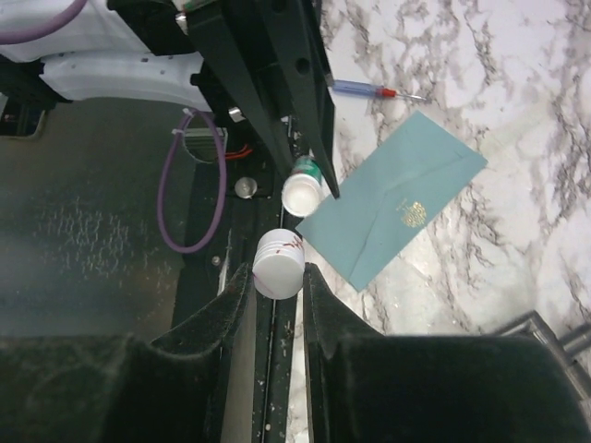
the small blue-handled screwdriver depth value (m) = 0.49
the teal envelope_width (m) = 0.11
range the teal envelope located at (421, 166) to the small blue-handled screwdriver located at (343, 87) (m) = 0.15
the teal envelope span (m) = 0.22
